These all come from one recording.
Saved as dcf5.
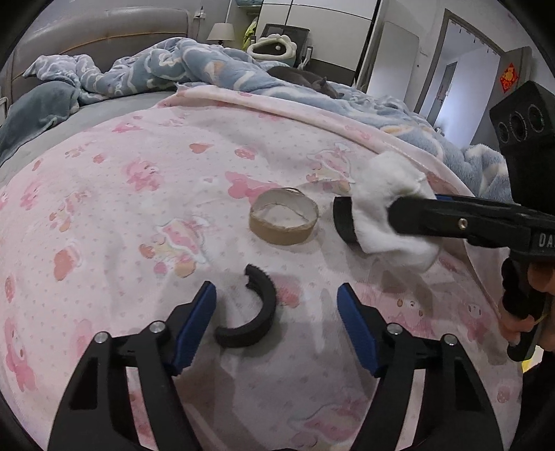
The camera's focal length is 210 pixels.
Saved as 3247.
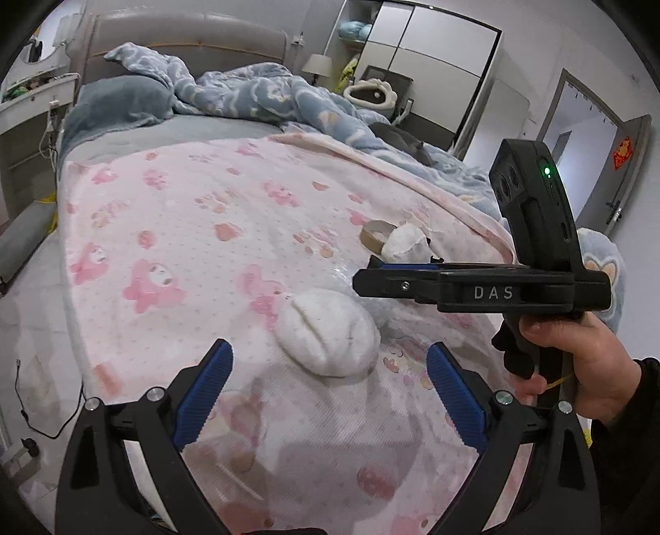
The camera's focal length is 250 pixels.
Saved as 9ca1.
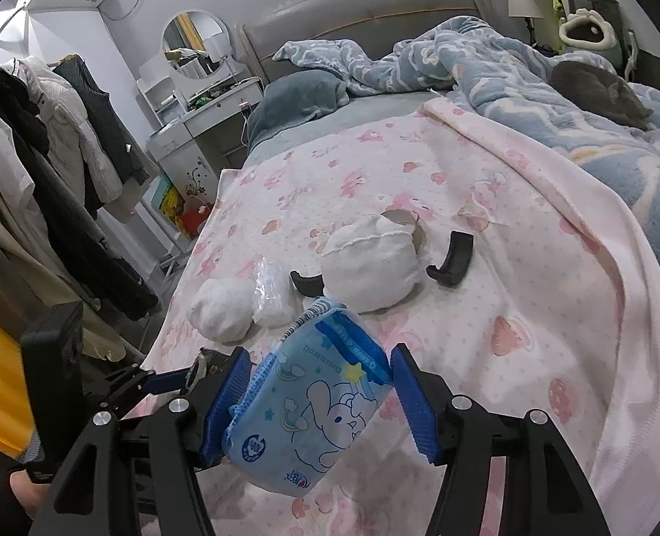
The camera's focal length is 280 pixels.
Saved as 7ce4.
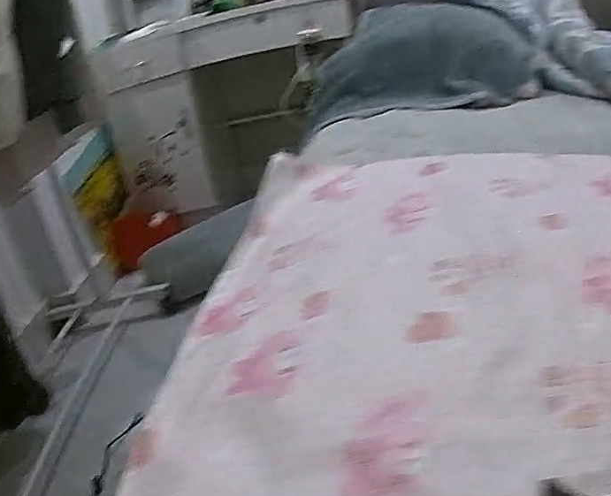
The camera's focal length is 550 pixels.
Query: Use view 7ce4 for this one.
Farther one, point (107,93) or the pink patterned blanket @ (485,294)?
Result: Comparing the pink patterned blanket @ (485,294) and point (107,93), the more distant object is point (107,93).
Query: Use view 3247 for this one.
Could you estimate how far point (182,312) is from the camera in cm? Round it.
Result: The camera is separated from point (182,312) by 16 centimeters.
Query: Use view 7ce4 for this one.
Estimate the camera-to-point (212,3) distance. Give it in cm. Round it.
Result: Point (212,3) appears at a camera distance of 162 centimeters.
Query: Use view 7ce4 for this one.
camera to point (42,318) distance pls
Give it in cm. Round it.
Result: In camera coordinates, point (42,318) has a depth of 136 centimeters.
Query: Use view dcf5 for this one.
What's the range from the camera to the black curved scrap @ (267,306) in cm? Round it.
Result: Seen from the camera, the black curved scrap @ (267,306) lies at a depth of 11 centimeters.
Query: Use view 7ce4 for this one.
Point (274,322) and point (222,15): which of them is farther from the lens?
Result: Ranking point (274,322) and point (222,15) by depth, the farther comes out as point (222,15).
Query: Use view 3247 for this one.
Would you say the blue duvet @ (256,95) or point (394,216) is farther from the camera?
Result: Comparing the blue duvet @ (256,95) with point (394,216), the object at greater depth is the blue duvet @ (256,95).
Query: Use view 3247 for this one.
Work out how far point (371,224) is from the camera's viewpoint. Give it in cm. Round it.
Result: The estimated depth of point (371,224) from the camera is 31 centimeters.
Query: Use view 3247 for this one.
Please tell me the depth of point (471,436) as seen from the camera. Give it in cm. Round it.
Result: In camera coordinates, point (471,436) has a depth of 6 centimeters.
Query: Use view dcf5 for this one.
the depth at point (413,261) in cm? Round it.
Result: Point (413,261) sits 10 centimeters from the camera.
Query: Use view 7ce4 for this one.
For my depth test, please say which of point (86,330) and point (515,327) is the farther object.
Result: For point (86,330) versus point (515,327), the deeper object is point (86,330).
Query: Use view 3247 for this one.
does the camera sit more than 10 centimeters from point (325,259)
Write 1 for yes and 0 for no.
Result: 1
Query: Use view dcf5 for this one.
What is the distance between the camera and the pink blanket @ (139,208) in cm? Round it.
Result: The pink blanket @ (139,208) is at a depth of 16 centimeters.
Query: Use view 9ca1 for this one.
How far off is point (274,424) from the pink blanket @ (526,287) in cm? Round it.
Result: The pink blanket @ (526,287) and point (274,424) are 18 centimeters apart.
